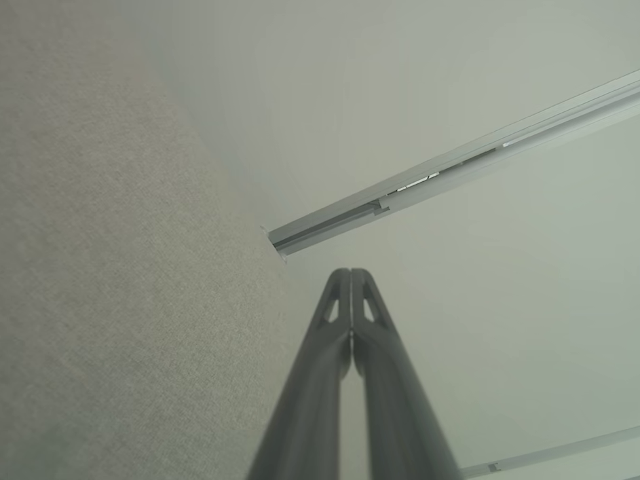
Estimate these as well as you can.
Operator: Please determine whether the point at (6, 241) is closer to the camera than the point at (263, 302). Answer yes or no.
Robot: yes
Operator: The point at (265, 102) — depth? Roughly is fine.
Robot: about 62 cm
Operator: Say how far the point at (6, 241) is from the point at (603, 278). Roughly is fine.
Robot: about 97 cm
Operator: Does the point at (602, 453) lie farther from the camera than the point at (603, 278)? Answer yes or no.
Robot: yes
